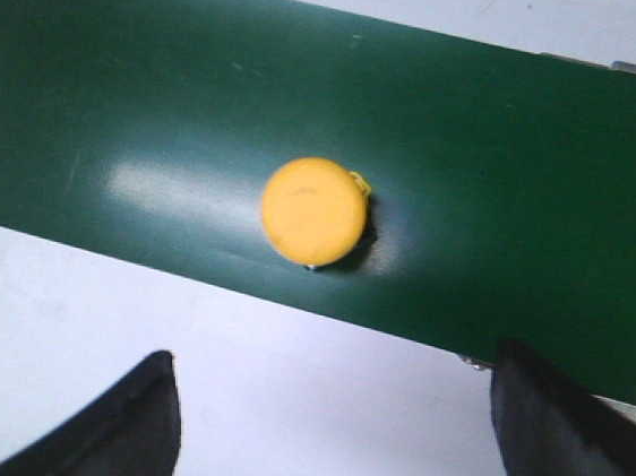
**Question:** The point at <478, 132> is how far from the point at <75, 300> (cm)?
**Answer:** 26.9 centimeters

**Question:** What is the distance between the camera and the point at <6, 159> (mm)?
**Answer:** 300 millimeters

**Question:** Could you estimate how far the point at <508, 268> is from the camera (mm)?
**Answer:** 258 millimeters

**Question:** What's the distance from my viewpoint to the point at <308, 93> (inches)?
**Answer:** 10.8 inches

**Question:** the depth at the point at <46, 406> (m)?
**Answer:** 0.362 meters

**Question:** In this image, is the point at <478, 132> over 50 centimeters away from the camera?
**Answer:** No

